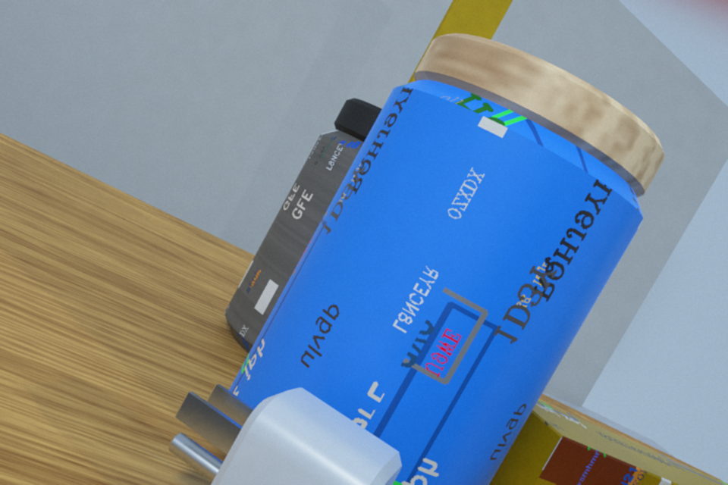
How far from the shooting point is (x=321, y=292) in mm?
192

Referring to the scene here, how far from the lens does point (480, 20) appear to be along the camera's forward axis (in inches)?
99.27

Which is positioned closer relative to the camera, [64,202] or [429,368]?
[429,368]

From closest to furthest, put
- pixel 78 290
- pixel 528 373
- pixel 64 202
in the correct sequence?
pixel 528 373
pixel 78 290
pixel 64 202

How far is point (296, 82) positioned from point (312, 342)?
3.65 meters

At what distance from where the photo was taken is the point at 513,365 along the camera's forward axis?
0.606ft

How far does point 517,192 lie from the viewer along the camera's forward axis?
17.5 cm

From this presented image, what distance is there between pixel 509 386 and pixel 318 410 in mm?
60

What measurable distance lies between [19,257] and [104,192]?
19.4 cm

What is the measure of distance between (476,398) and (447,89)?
82 mm

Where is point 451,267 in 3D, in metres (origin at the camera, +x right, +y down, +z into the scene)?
(0.022, 0.006, 0.177)

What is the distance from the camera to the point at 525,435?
28.6 cm

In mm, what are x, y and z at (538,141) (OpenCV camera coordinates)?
(43, -25, 175)

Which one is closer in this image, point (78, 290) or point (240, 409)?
point (240, 409)

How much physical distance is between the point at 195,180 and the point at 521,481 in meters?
3.52

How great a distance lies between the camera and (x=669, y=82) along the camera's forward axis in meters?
4.89

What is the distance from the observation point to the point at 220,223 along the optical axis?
3.78 meters

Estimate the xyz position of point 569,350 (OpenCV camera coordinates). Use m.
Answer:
(1.532, 0.807, 5.301)

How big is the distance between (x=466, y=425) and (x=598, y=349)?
18.396ft

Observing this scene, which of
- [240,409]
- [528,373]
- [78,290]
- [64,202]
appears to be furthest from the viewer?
[64,202]

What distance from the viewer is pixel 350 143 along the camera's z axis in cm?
28.3

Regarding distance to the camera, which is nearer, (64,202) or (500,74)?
(500,74)

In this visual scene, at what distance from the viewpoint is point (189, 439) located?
160 millimetres
